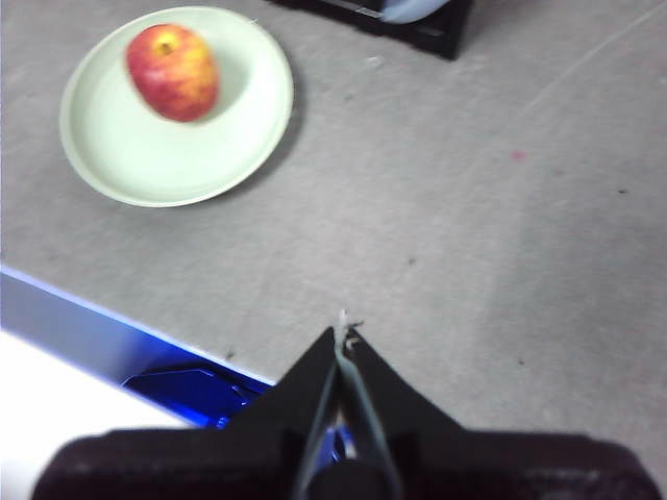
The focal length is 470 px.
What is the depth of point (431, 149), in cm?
41.6
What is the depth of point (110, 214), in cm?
40.8
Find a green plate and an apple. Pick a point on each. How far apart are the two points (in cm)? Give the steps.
Green plate: pixel (142, 158), depth ≈ 41.6 cm
Apple: pixel (170, 61), depth ≈ 36.7 cm
Difference in the image plane ≈ 7.9 cm
Depth difference = 41.6 - 36.7 = 4.9 cm
Distance = sqrt(difference in the image plane^2 + depth difference^2) = sqrt(7.9^2 + 4.9^2) = 9.3 cm
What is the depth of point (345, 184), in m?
0.409
